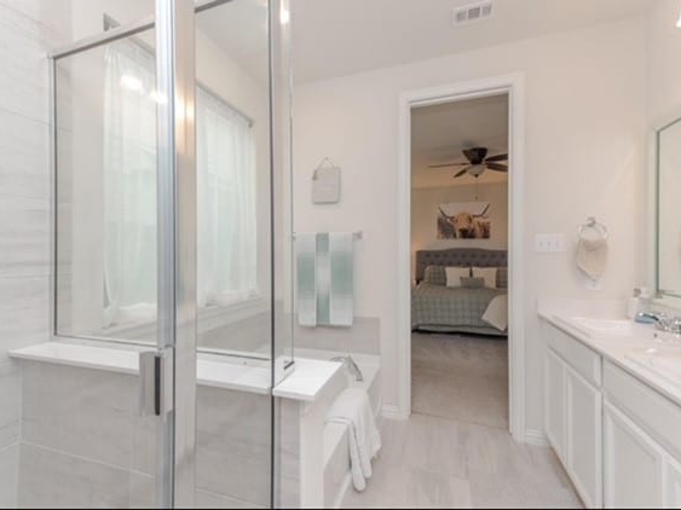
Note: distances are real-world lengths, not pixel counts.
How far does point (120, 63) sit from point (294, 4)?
0.84 m

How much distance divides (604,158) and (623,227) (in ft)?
1.21

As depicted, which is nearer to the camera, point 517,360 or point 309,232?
point 517,360

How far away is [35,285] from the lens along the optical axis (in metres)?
1.13

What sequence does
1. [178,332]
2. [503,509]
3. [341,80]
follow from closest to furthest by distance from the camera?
[178,332], [503,509], [341,80]

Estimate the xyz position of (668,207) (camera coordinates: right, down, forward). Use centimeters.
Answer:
(151, -22, 140)

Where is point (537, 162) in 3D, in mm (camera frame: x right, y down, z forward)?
(1085, -508, 1701)

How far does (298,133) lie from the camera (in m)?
2.19

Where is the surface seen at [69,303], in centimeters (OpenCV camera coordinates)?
(-98, 18, 120)

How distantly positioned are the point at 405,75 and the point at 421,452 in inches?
83.2

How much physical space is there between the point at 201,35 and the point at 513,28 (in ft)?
5.31

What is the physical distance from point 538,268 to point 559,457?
2.93 ft

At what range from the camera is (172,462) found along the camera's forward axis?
754 mm

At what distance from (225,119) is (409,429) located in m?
1.78

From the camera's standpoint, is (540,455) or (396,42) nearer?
(540,455)

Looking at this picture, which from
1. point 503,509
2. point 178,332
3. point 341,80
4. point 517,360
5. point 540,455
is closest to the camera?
point 178,332

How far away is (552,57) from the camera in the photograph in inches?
66.2

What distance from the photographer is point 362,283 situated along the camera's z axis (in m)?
2.08

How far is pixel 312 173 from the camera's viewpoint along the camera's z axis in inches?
85.8

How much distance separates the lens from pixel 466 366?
8.93 feet

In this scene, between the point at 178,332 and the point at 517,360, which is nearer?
the point at 178,332

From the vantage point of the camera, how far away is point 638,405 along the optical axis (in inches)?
33.7

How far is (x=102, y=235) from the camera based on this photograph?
121 cm
